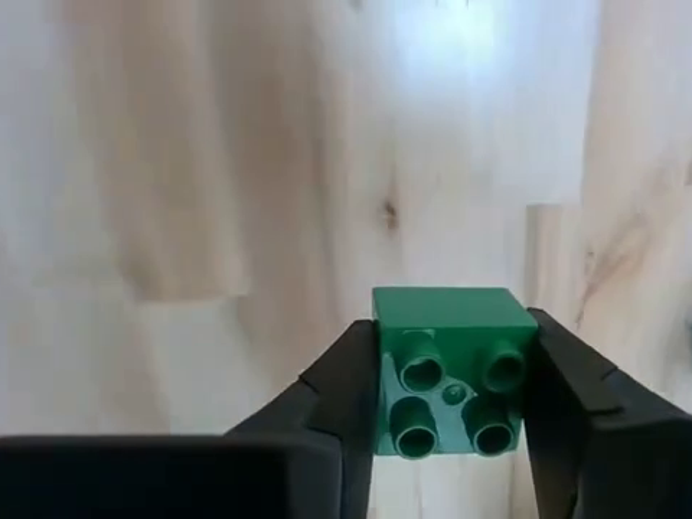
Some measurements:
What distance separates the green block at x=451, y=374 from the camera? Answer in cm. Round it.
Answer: That's 9 cm.
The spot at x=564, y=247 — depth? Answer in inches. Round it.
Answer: 7 in, roughly.
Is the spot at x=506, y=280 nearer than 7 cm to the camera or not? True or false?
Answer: False.
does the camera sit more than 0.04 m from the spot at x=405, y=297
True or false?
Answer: True.
